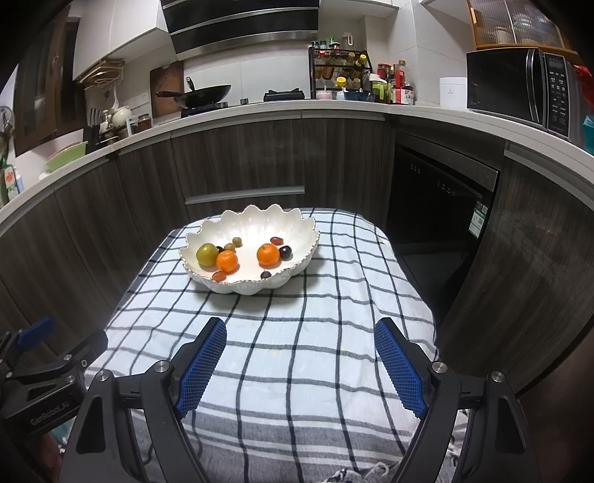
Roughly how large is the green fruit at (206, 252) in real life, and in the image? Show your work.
Physical size ~ 5.1 cm
Edge pixels: (204, 243), (210, 268)
Size in the image = sqrt((210 - 204)**2 + (268 - 243)**2) = 26 px
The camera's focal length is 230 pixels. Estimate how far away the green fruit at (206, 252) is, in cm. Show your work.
Depth = focal length * physical size / size in the image = 230 * 5.1 / 26 = 45.1 cm
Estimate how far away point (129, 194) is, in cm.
94.0
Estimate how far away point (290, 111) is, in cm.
79.0
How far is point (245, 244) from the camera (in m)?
0.529
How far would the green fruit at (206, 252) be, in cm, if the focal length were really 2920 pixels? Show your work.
Depth = focal length * physical size / size in the image = 2920 * 5.1 / 26 = 572.8 cm
